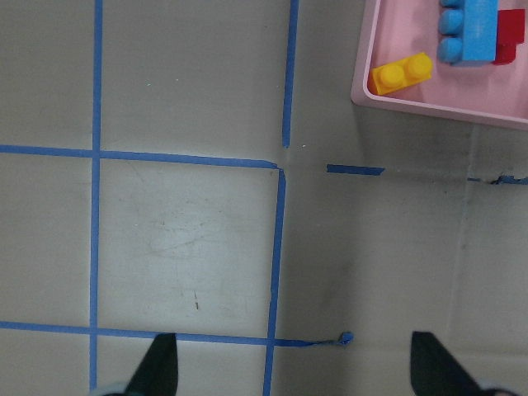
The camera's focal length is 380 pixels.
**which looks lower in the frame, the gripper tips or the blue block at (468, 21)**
the gripper tips

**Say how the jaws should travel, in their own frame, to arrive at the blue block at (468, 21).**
right 21.7 cm, up 22.9 cm, forward 30.6 cm

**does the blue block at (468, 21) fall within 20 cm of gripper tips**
no

